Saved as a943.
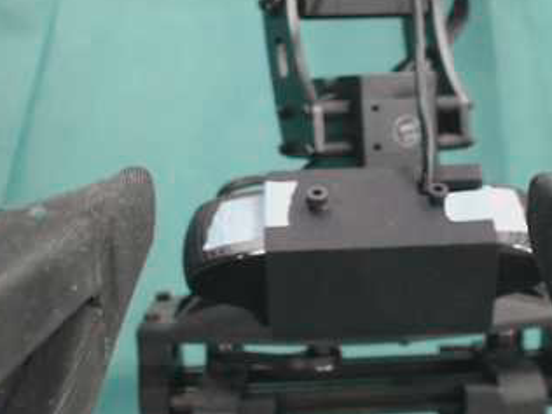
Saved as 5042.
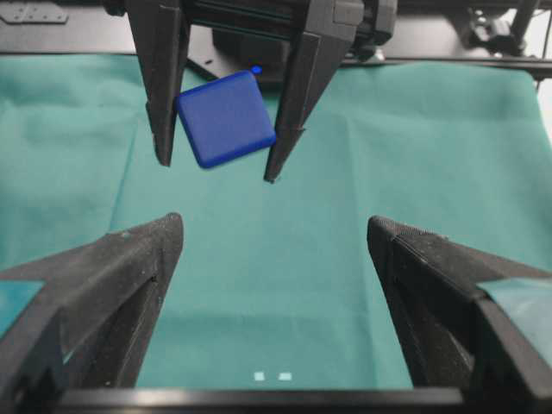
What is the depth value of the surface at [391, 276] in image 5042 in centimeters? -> 14.5cm
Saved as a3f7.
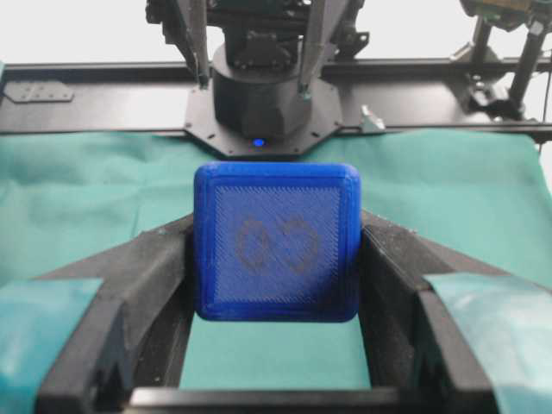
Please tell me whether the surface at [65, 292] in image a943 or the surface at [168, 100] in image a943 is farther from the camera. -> The surface at [168, 100] in image a943
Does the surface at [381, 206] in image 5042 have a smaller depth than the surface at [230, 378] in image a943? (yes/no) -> No
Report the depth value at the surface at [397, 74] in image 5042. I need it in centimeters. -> 66.0cm
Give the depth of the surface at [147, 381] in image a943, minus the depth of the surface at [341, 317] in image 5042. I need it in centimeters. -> -18.1cm
